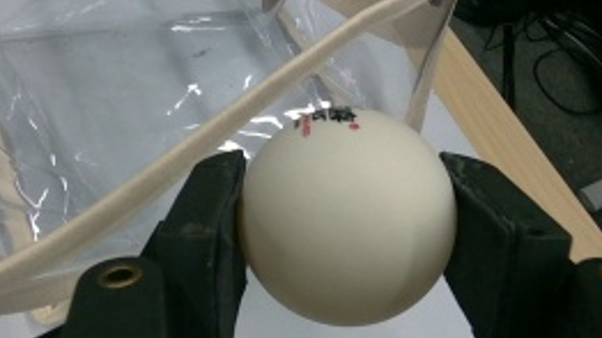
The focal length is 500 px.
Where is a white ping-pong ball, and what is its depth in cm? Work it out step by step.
Position in the image: (345, 203)
Edge pixels: (240, 217), (456, 217)
Apparent size = 456 - 240 = 216 px
Actual size: about 3.7 cm
Distance = focal length * actual size / apparent size = 500 * 3.7 / 216 = 8.6 cm
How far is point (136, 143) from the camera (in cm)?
33.9
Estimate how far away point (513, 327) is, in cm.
7.3
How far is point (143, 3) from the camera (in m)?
0.40
